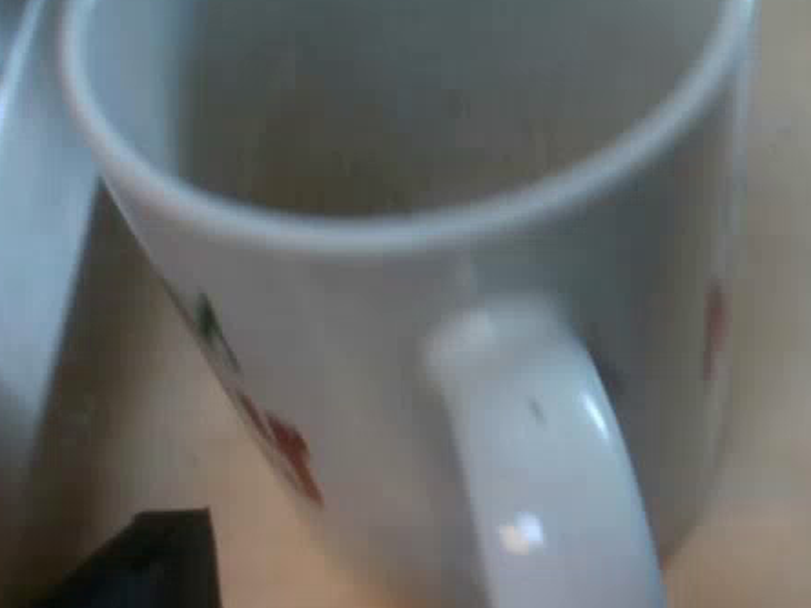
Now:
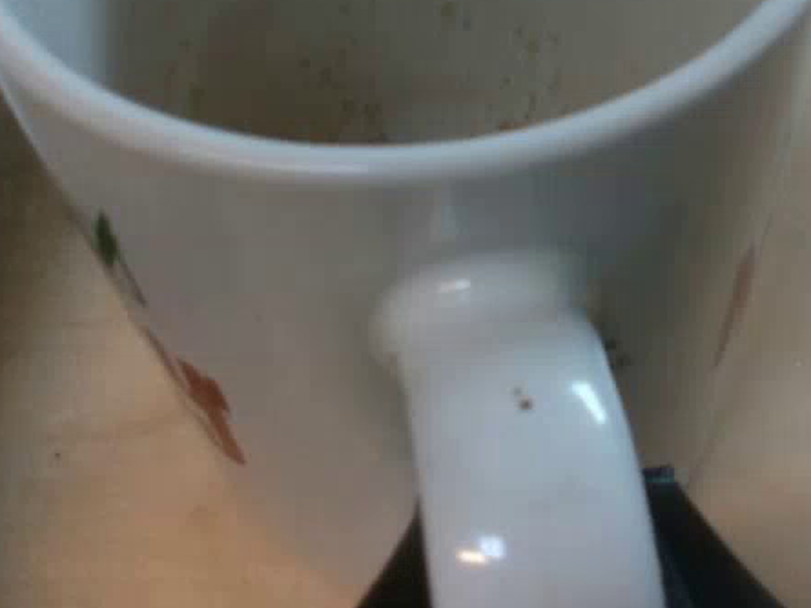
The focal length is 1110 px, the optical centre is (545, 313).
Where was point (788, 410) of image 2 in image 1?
out of view
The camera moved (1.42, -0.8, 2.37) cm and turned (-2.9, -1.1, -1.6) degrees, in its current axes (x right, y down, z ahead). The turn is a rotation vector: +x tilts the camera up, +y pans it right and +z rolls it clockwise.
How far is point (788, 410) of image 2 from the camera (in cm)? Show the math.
Same point in image 1: out of view, so can't triangulate
Depth by eye ≈ 17.6 cm
